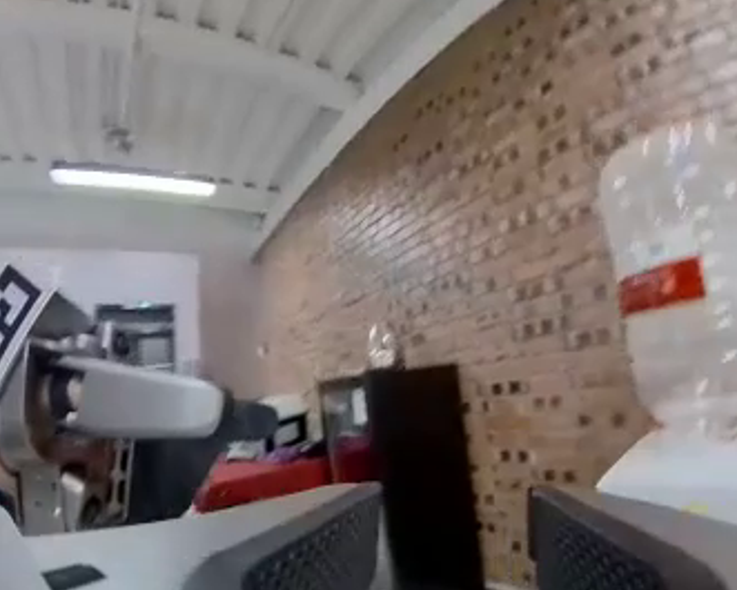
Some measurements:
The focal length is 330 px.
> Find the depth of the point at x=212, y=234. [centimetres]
Roughly 355.5 cm.
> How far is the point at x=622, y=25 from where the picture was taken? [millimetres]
Roughly 690 mm.
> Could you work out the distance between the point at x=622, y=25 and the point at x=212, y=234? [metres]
Roughly 3.729 m.
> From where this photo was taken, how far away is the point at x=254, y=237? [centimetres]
Roughly 376.1 cm.
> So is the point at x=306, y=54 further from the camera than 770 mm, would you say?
Yes.
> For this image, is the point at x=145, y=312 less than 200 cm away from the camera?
No.
